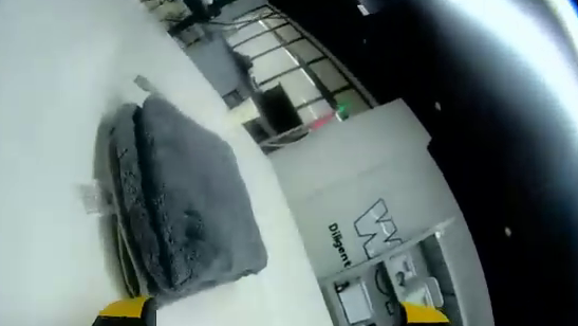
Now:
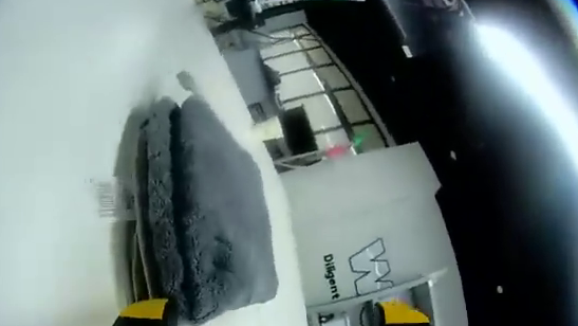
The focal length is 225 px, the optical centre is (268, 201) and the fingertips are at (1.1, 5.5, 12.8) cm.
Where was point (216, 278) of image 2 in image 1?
[188, 246]
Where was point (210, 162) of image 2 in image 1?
[172, 148]
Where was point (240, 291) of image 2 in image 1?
[215, 257]
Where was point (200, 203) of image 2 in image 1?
[165, 183]
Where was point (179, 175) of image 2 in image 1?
[145, 164]
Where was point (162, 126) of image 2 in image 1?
[127, 127]
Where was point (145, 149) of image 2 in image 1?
[115, 150]
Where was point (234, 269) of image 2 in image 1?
[206, 236]
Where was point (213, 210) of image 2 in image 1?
[181, 188]
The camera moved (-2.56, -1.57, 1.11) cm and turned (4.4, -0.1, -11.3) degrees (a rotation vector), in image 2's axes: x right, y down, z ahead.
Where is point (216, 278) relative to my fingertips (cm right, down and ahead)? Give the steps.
Same point in image 1: (188, 246)
Lens distortion: small
With the camera's turn undone = (188, 246) rotated by (-4.4, 0.1, 11.3) degrees = (178, 247)
Disparity in x = 178 − 216 = -38 px
Pixels from centre = 178 − 268 = -90 px
Depth = (focal length × move right − pixels from centre × move ahead) / disparity = (225 × (-2.56) − (-90) × 1.11) / (-38) = (-576 − (-99.9)) / (-38) = -476.1 / (-38) = 12.5 cm
Right of the camera ≈ -3.1 cm
Down from the camera ≈ 4.5 cm
Offset = (right, down, depth) − fingertips = (-3.1, 4.5, 12.5) − (1.1, 5.5, 12.8) = (-4.2, -1.0, -0.3) cm
Would the fingertips close on that exact spot? maybe
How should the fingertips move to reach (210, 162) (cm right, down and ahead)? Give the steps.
Same point in image 1: (172, 148)
Lens distortion: too large to triangulate
Estimated depth ≈ 15.9 cm
Right of the camera ≈ -4.2 cm
Down from the camera ≈ -2.9 cm
Offset = (right, down, depth) − fingertips = (-4.2, -2.9, 15.9) − (1.1, 5.5, 12.8) = (-5.3, -8.4, 3.1) cm
Would the fingertips close on that exact spot? no
